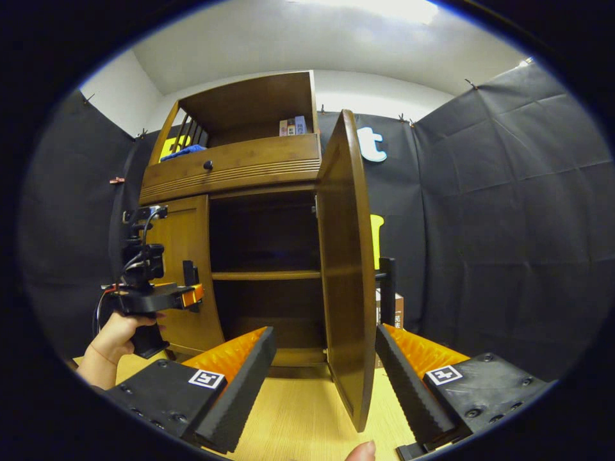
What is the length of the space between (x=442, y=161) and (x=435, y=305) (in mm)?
946

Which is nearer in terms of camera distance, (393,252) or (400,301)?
(400,301)

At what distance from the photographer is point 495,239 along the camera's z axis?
1.994 ft

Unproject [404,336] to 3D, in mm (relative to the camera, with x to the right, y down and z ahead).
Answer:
(62, 78, 106)

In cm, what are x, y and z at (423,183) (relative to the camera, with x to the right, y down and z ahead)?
(71.5, -33.8, 110.0)

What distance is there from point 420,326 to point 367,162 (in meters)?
1.214

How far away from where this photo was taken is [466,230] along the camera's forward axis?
788 mm

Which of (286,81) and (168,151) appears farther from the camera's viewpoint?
(168,151)

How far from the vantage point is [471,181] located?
73.5 cm

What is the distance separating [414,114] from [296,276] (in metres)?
1.639

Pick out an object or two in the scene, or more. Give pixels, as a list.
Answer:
- pale wooden floor (301,416)

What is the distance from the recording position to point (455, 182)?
84.8 cm

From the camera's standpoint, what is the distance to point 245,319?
2.589 ft

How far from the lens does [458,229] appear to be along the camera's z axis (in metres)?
0.840

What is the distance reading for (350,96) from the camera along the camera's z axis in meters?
1.259

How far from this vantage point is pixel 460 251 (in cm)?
82.2

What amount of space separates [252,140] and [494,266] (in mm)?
1060

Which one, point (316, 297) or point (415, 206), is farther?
point (415, 206)
